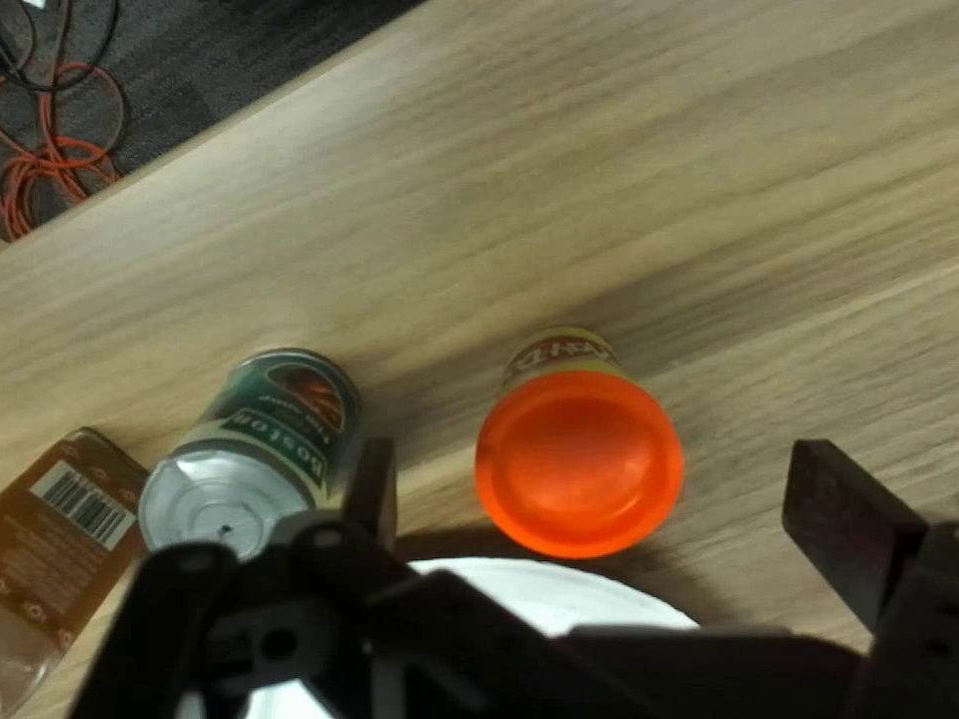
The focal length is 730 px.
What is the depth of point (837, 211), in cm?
20.5
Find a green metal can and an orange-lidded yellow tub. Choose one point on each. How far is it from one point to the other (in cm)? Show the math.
Green metal can: at (258, 440), depth ≈ 18.2 cm
Orange-lidded yellow tub: at (578, 463), depth ≈ 18.2 cm
Gap across the image ≈ 8.0 cm
Depth gap = 18.2 - 18.2 = 0.0 cm
Total distance = √(gap across the image² + depth gap²) = √(8.0² + 0.0²) = 8.0 cm
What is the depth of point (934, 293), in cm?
21.3
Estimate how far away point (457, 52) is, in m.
0.195
